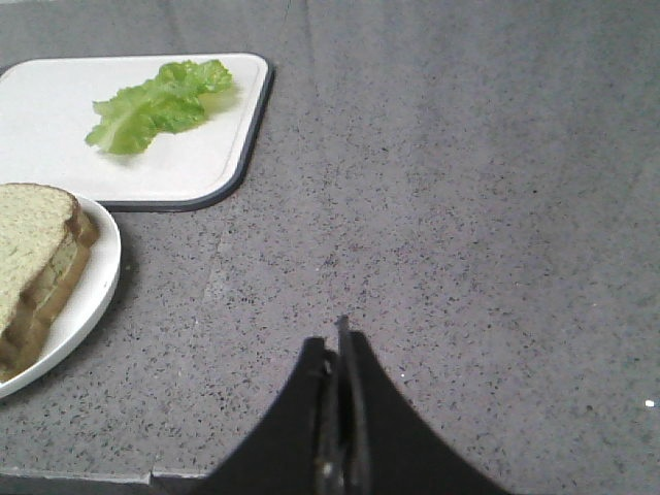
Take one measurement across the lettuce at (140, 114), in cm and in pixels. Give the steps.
Real span ≈ 14.5 cm
Edges: (87, 141), (228, 71)
Span in the image = √((228 − 87)² + (141 − 71)²) = 157 px
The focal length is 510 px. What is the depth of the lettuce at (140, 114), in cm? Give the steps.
Distance = focal length × real span / span in the image = 510 × 14.5 / 157 = 47.1 cm
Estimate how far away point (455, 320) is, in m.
0.315
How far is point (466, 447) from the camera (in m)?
0.264
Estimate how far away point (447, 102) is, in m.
0.477
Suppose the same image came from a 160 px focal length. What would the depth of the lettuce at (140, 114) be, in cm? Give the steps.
Distance = focal length × real span / span in the image = 160 × 14.5 / 157 = 14.8 cm
